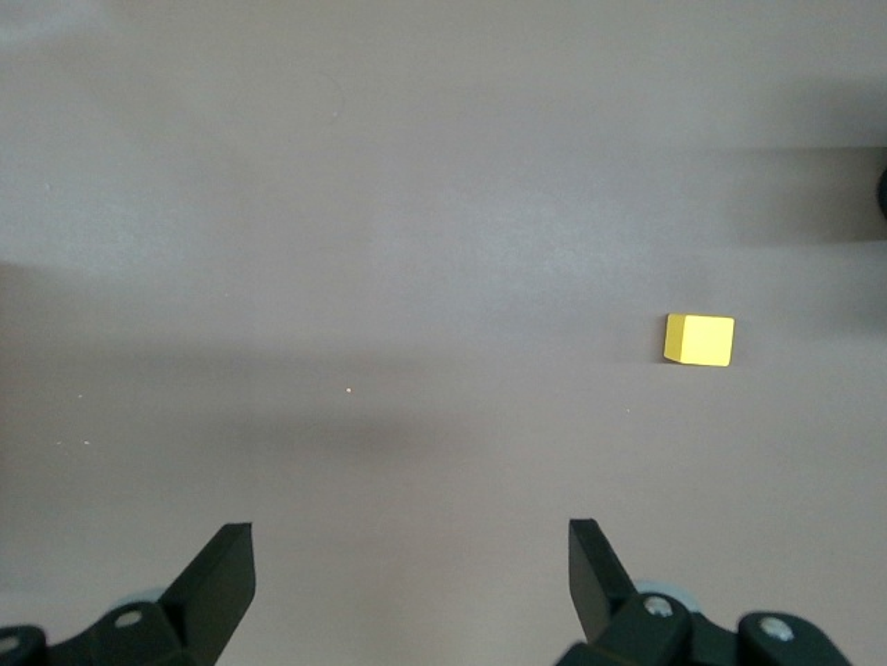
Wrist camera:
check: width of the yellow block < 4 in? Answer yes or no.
yes
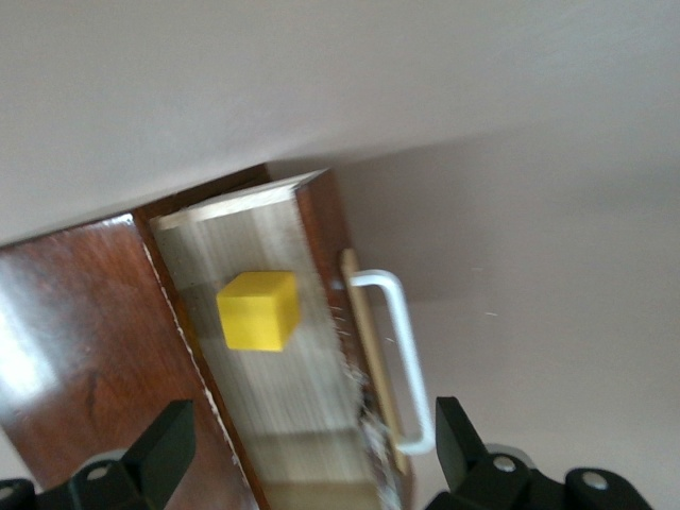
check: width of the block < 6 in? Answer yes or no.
yes
